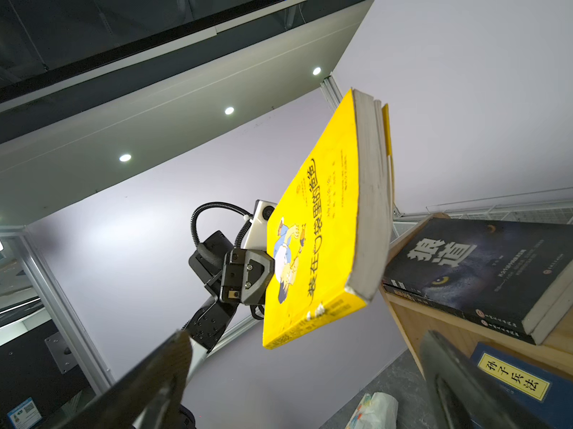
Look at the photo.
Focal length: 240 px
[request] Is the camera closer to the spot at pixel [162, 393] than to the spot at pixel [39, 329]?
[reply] yep
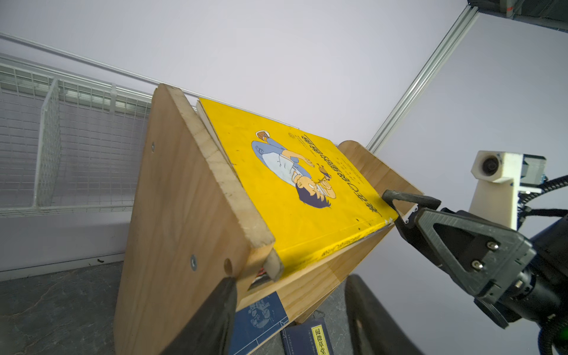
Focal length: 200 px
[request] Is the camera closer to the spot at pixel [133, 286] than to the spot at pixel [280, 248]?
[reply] nope
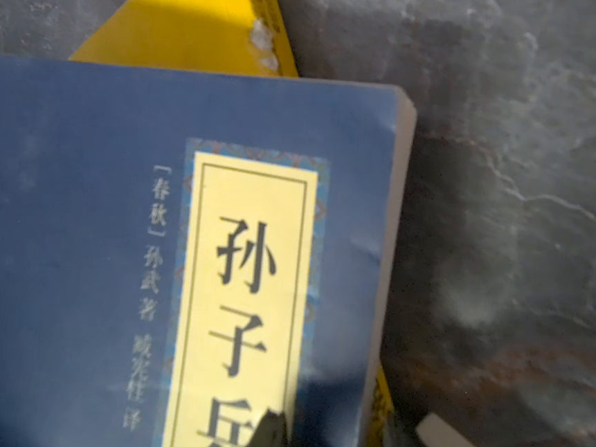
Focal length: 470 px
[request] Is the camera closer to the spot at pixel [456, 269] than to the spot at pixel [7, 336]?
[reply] yep
